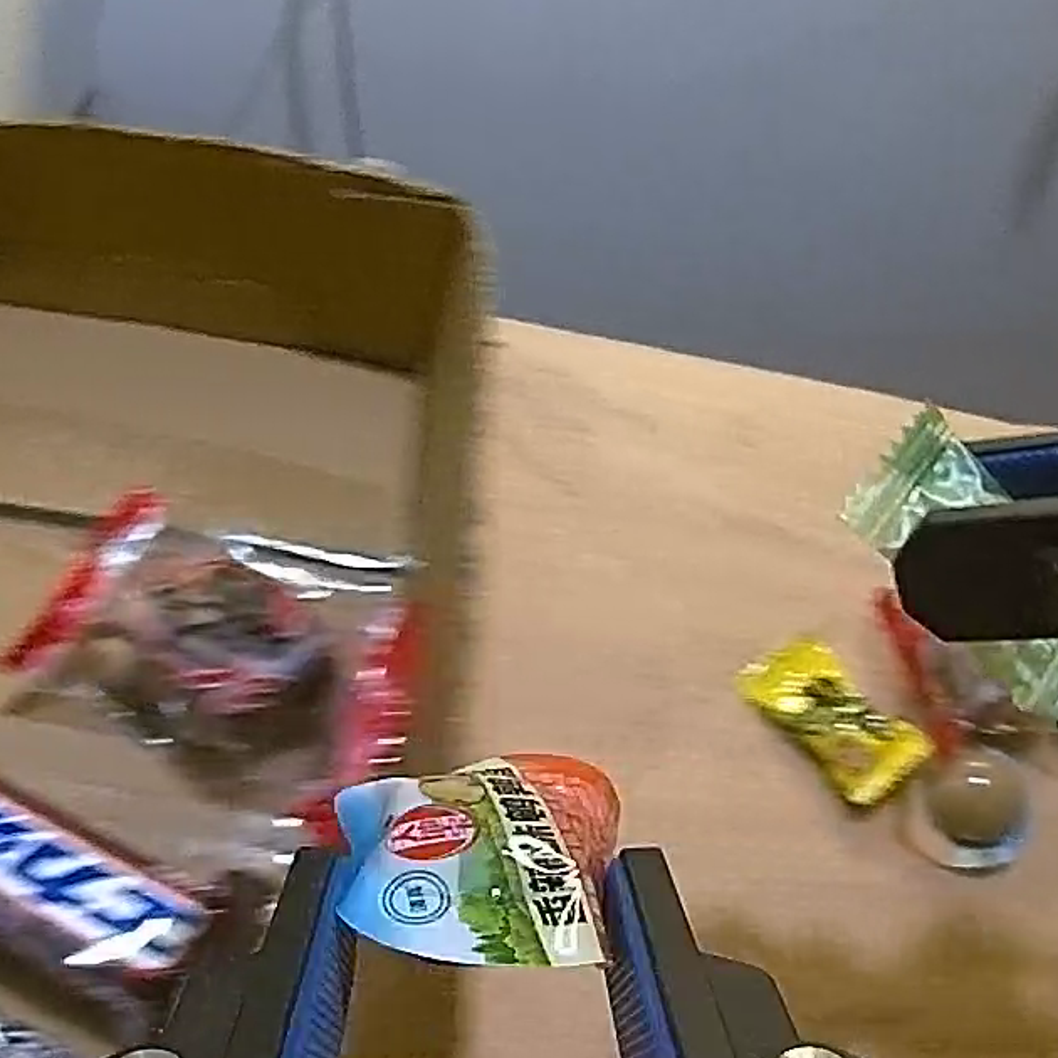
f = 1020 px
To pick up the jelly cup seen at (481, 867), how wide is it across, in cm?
3.0
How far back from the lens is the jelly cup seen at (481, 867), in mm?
113
